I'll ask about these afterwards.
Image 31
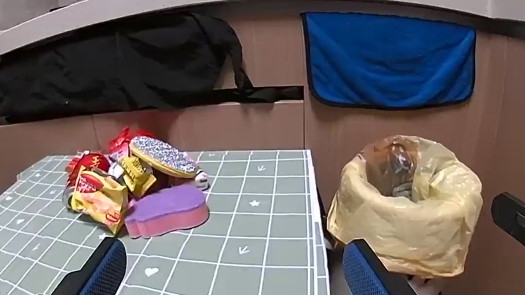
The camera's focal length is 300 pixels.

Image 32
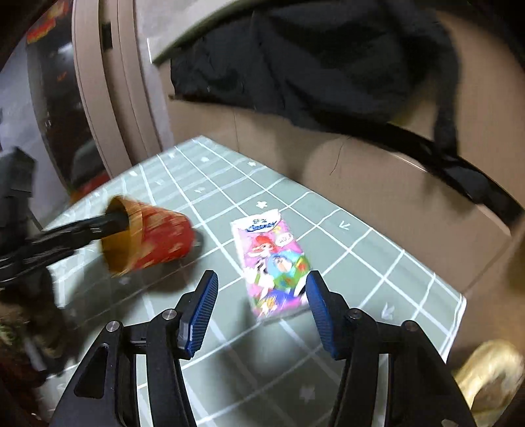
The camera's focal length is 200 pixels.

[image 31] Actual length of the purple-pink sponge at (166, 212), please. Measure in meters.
Roughly 0.107 m.
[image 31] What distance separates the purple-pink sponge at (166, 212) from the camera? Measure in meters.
Roughly 0.366 m.
